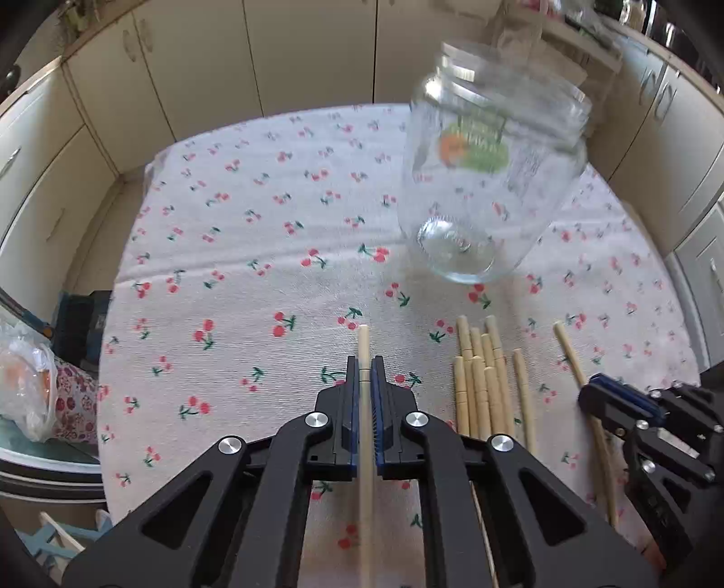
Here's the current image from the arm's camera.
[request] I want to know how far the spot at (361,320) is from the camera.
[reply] about 14.6 cm
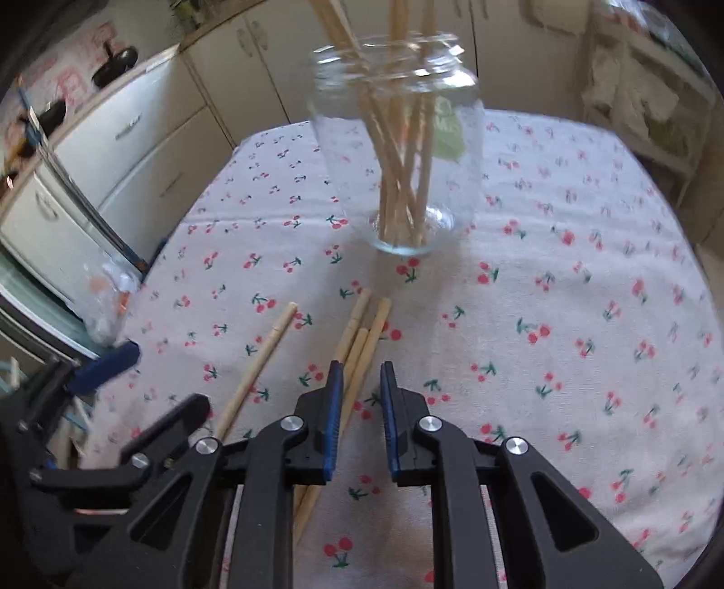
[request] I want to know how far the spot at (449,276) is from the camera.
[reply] about 15.2 cm
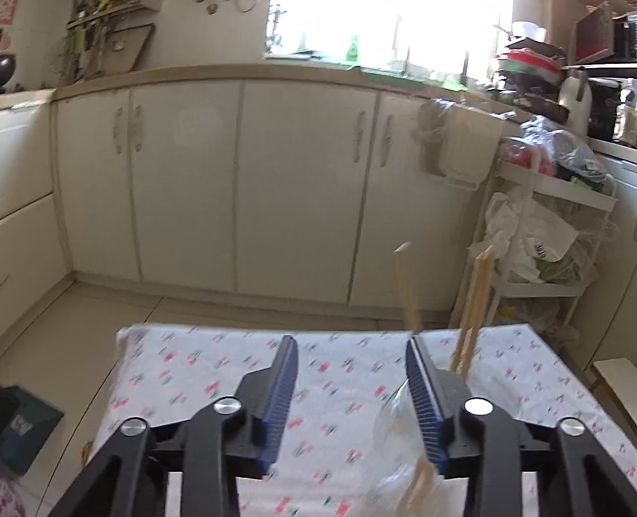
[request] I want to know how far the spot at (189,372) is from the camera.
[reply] about 28.8 cm
